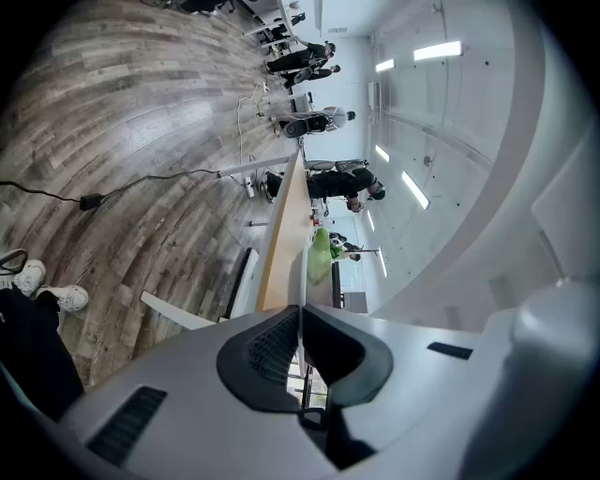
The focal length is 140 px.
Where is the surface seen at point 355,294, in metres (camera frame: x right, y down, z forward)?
(2.128, 2.123, 4.944)

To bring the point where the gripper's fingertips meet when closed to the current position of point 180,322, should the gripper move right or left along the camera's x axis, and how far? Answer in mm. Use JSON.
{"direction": "left", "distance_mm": 439}

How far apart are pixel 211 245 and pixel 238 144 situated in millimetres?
1119

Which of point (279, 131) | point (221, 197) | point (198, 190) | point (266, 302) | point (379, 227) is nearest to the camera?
point (266, 302)

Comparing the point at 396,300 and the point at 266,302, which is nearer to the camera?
the point at 266,302

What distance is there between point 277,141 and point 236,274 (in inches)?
102.97

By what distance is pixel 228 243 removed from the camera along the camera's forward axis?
3.879ft

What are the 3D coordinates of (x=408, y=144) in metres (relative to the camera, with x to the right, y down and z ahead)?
(3.268, -2.834, 3.161)

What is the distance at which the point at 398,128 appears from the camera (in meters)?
3.325

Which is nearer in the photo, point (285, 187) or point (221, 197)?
point (285, 187)

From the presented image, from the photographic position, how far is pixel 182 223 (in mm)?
745

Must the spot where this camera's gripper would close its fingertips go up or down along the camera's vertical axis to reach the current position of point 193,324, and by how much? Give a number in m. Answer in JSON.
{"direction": "down", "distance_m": 0.239}

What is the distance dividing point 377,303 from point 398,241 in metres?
2.426

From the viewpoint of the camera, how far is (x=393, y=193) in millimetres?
4638

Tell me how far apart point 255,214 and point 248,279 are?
0.787 m

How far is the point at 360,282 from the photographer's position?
5.217 meters

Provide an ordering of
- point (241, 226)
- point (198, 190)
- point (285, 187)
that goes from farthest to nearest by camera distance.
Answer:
1. point (241, 226)
2. point (198, 190)
3. point (285, 187)

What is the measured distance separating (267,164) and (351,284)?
17.652 feet

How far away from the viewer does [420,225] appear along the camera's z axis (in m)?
3.253

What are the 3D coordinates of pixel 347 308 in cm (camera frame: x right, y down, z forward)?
(173.3, 254.6, 468.2)

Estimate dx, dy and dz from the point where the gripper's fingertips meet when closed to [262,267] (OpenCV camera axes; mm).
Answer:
(-117, 32, 299)

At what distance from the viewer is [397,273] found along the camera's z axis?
4534 mm

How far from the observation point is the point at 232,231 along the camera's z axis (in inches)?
48.96

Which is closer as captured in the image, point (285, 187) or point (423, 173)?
point (285, 187)

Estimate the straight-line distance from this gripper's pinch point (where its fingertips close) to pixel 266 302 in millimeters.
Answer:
289

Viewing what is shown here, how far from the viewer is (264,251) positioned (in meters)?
0.446

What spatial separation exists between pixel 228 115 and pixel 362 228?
6042mm
